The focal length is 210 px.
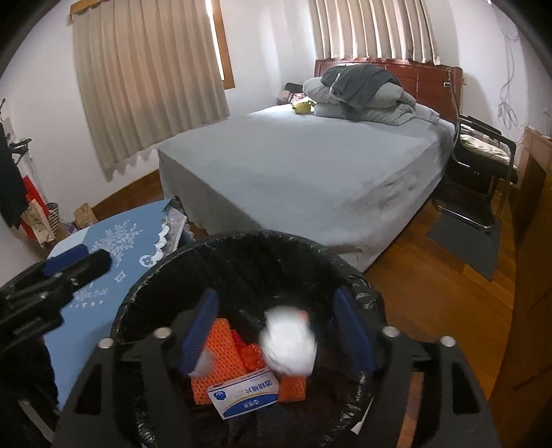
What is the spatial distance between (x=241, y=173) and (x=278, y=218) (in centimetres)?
27.2

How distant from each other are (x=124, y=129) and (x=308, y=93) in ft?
5.75

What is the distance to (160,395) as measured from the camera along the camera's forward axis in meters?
0.04

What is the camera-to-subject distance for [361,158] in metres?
0.66

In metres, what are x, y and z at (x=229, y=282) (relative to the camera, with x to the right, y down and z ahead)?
(-0.077, 0.078, 0.334)

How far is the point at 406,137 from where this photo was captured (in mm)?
844

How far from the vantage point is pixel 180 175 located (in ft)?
3.58

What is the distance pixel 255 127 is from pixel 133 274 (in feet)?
3.96

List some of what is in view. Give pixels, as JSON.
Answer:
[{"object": "white crumpled wad", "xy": [288, 344]}, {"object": "black chair", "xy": [479, 165]}]

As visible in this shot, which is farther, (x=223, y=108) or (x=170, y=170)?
(x=223, y=108)

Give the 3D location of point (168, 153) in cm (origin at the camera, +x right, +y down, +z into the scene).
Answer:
(-75.1, -56.9, 125.6)

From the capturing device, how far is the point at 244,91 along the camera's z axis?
2219 millimetres

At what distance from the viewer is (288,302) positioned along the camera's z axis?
33.0 centimetres

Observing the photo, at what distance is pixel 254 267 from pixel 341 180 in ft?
1.17

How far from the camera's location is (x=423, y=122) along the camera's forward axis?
3.626 ft

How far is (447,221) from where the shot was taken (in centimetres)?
99.0

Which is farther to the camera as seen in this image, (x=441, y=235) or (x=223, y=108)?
(x=223, y=108)

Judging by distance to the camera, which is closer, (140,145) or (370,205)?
(370,205)
